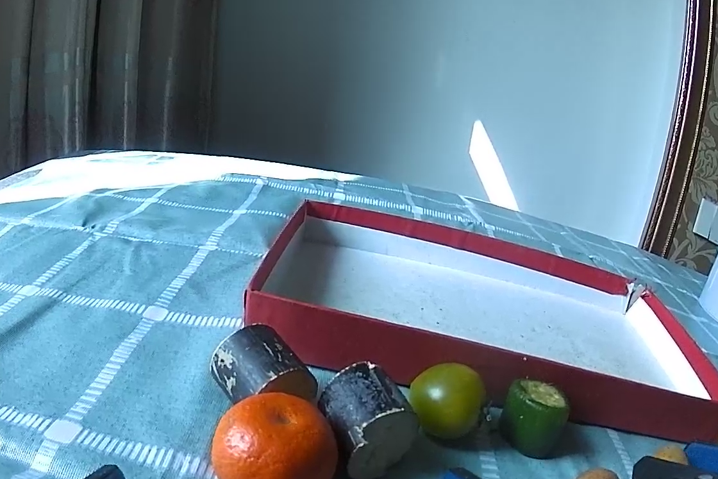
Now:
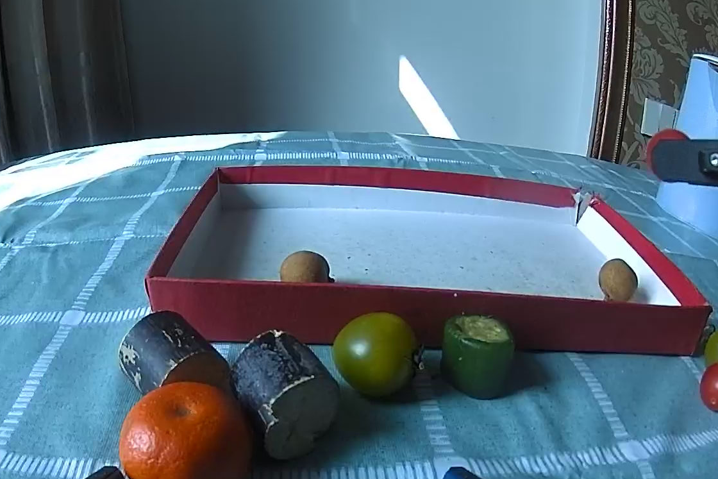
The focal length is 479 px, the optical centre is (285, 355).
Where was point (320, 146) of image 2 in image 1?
[395, 196]
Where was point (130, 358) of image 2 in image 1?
[226, 362]
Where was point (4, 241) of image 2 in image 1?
[84, 225]
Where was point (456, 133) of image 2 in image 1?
[518, 205]
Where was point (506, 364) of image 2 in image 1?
[559, 429]
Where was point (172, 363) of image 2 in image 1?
[272, 374]
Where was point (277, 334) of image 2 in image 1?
[371, 366]
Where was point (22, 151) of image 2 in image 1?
[97, 141]
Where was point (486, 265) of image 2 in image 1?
[543, 338]
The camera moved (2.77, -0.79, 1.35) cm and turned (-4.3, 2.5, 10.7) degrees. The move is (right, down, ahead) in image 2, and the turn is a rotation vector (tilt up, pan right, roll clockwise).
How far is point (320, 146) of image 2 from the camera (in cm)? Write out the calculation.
Same point in image 1: (395, 196)
Lens distortion: too large to triangulate
Depth ≈ 54.3 cm
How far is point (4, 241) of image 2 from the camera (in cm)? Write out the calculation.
Same point in image 1: (84, 225)
Lens distortion: too large to triangulate
Depth ≈ 34.1 cm
